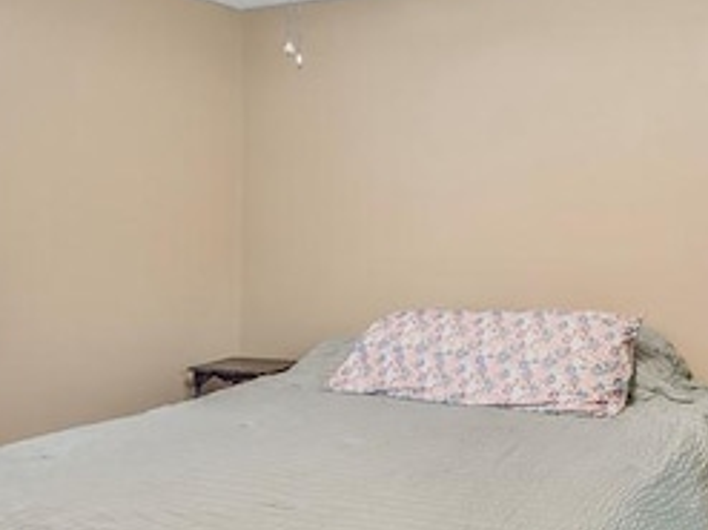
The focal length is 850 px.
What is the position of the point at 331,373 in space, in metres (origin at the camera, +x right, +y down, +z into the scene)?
(-0.07, 0.45, 3.80)

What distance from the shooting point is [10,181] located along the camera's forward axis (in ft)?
12.1

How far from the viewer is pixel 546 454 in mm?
2623

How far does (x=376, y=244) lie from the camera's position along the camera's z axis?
13.8 ft

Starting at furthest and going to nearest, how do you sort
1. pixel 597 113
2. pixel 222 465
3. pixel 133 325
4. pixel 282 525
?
pixel 133 325 → pixel 597 113 → pixel 222 465 → pixel 282 525

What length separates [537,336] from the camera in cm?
338

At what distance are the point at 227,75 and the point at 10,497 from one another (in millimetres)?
2686

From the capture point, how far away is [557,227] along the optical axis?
3.64m

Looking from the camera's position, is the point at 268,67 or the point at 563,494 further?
the point at 268,67

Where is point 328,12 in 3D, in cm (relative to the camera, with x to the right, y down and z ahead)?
(-11, -127, 428)

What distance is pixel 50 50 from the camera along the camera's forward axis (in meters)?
3.77

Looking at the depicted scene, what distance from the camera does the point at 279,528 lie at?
2.10m

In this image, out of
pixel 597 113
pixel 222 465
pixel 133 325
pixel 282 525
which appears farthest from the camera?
pixel 133 325

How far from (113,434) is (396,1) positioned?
2.27m

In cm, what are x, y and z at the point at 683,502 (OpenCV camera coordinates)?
(95, 69, 241)

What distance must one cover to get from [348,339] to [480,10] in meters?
1.62

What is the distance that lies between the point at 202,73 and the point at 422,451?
8.19 feet

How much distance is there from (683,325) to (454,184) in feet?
4.02

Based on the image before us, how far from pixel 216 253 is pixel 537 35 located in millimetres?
1988

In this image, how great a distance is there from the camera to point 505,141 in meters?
3.76

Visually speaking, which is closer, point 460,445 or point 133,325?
point 460,445

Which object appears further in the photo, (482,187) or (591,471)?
(482,187)

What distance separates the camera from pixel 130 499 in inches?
92.5
